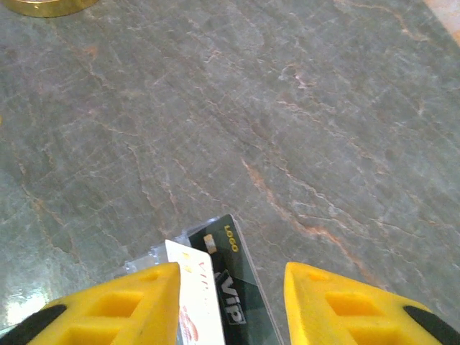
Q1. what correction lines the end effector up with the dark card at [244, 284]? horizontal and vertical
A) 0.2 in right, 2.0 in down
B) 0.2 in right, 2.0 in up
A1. A)

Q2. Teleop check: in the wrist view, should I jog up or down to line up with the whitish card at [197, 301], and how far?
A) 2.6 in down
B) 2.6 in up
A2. A)

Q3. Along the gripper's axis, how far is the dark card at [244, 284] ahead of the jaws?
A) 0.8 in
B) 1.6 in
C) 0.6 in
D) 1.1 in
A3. B)

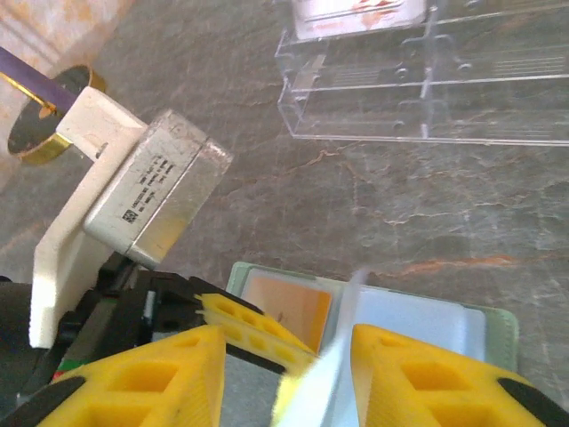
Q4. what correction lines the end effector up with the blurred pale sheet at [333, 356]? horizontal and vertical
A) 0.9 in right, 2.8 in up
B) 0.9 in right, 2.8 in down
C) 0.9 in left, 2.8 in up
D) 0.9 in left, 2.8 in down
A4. B)

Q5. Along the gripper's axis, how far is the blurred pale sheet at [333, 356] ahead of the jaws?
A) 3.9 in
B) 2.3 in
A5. B)

